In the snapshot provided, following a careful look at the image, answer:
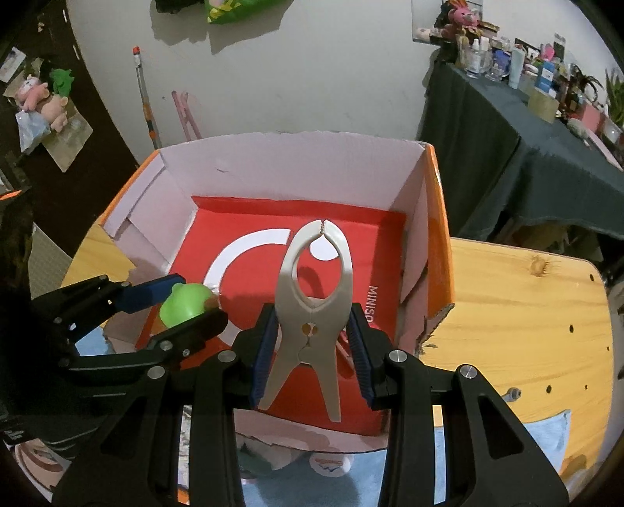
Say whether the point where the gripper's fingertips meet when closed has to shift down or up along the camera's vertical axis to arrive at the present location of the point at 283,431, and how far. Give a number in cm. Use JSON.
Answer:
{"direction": "down", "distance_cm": 9.1}

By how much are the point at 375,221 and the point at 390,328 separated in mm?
109

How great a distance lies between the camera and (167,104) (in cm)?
94.8

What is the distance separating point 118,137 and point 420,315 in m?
1.839

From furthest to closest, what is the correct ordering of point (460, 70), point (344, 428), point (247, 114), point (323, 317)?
point (247, 114) > point (460, 70) > point (344, 428) > point (323, 317)

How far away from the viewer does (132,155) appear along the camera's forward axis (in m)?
1.265

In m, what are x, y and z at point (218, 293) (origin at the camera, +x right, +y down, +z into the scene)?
(-0.091, 0.045, 0.226)

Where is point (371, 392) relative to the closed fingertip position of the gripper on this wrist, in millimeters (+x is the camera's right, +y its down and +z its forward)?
(19, 10, -63)

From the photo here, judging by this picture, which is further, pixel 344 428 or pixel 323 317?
pixel 344 428

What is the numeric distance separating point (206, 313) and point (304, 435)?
10.7cm

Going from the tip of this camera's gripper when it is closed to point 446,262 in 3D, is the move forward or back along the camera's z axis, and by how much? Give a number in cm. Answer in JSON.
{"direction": "back", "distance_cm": 3.1}

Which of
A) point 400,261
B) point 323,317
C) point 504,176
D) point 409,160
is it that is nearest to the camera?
point 323,317

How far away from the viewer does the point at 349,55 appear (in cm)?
71.2

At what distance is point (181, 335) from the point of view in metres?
0.109

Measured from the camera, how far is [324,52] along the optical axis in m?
0.714

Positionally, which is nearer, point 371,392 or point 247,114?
point 371,392

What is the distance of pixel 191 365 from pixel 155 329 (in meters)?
0.065

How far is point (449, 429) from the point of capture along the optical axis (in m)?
0.051

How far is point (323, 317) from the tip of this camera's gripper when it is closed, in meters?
0.020

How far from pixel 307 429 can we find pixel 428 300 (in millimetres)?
126

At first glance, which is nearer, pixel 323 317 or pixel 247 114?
pixel 323 317

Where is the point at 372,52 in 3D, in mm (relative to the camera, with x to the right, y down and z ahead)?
(242, -762, 679)

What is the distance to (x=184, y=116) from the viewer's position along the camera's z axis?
1.021 meters

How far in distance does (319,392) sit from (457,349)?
0.417ft

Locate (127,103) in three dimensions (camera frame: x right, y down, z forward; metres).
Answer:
(-1.073, -0.851, 0.911)

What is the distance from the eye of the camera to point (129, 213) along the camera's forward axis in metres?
0.195

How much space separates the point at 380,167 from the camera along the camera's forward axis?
0.610ft
